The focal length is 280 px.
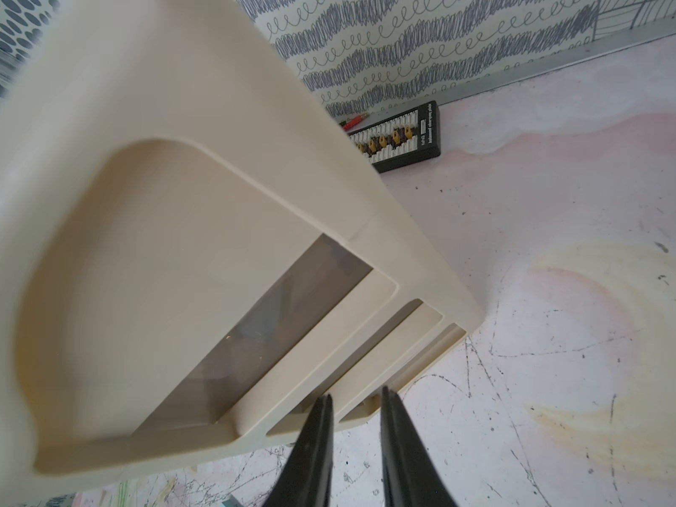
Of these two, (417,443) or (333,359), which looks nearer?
(417,443)

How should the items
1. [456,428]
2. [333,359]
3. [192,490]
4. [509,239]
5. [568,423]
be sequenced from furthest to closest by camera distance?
1. [192,490]
2. [509,239]
3. [456,428]
4. [568,423]
5. [333,359]

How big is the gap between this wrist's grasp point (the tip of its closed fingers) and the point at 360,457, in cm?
22.6

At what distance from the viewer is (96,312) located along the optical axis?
70 millimetres

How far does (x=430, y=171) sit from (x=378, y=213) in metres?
0.279

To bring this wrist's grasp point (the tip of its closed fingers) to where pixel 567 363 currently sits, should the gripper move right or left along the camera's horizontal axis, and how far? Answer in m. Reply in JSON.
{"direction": "right", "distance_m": 0.171}

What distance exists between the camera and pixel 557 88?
27.9cm

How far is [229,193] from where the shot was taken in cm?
6.6

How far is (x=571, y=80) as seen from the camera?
27.3 cm

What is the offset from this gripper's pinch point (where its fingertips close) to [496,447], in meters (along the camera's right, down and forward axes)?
(0.119, 0.093, 0.123)

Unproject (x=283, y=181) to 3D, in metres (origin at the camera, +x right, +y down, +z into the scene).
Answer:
(-0.012, -0.014, 0.062)

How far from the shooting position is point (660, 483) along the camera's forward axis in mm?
168

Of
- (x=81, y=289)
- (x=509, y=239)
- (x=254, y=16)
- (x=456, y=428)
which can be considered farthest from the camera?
(x=254, y=16)

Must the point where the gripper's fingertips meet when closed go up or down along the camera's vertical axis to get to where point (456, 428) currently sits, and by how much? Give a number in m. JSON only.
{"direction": "down", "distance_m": 0.090}

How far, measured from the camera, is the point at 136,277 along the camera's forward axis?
0.069 meters

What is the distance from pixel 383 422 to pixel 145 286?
7.5cm

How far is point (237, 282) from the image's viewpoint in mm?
86

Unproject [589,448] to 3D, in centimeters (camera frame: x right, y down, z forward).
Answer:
(17.5, 12.6, 19.0)

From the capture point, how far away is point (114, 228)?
0.058 m

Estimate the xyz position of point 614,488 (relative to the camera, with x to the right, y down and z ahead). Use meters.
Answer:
(0.180, 0.143, 0.178)

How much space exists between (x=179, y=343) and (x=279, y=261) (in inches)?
1.50

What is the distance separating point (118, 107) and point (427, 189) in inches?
12.57

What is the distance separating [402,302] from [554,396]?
17.6 centimetres

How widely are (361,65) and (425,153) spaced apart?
0.149m

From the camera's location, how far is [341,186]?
0.232 feet

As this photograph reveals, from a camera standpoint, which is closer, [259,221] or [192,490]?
[259,221]

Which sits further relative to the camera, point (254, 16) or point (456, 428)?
point (254, 16)
